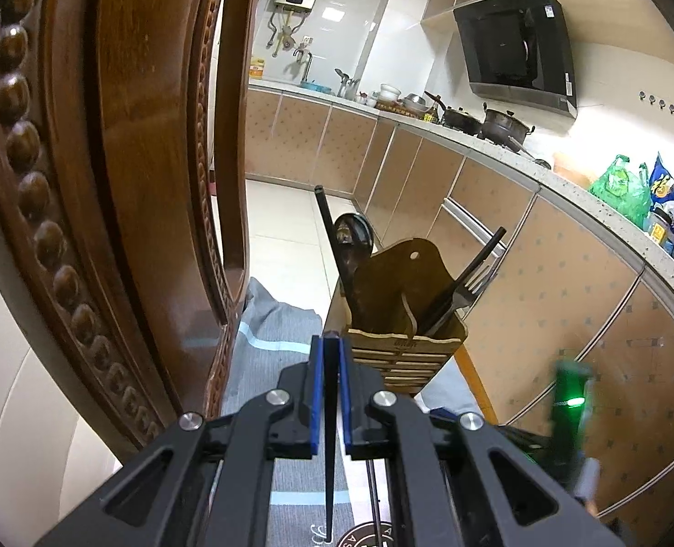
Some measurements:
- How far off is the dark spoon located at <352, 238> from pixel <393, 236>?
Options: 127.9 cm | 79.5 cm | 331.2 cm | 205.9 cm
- 127.9 cm
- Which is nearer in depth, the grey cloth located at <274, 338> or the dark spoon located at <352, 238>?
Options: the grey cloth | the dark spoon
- the dark spoon
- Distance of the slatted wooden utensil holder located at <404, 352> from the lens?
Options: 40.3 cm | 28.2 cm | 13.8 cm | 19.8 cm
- 28.2 cm
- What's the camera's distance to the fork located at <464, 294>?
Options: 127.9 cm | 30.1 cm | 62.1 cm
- 30.1 cm
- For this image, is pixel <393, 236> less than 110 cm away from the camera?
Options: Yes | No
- No
